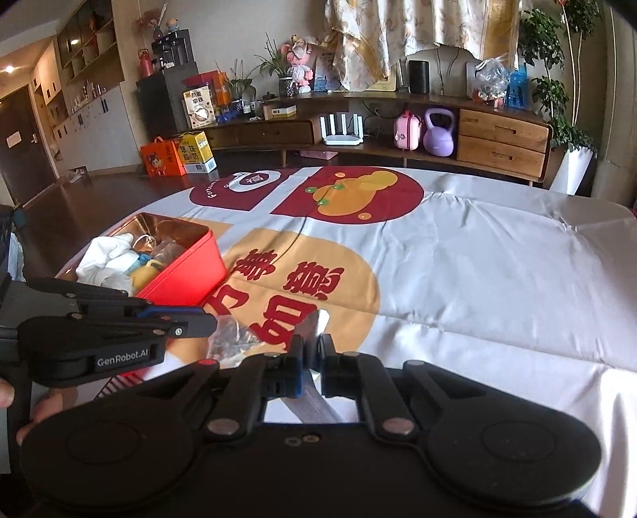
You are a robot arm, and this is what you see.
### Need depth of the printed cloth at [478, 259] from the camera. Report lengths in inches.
Depth: 12.5 inches.

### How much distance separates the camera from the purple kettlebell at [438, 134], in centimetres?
Looks like 135.4 centimetres.

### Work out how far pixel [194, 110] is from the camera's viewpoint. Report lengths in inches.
The camera is 74.7 inches from pixel [194, 110].

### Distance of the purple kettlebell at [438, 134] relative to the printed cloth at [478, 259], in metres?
~1.346 metres

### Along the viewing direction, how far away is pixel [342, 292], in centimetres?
Close to 30.5 centimetres.

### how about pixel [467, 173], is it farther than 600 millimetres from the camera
Yep.

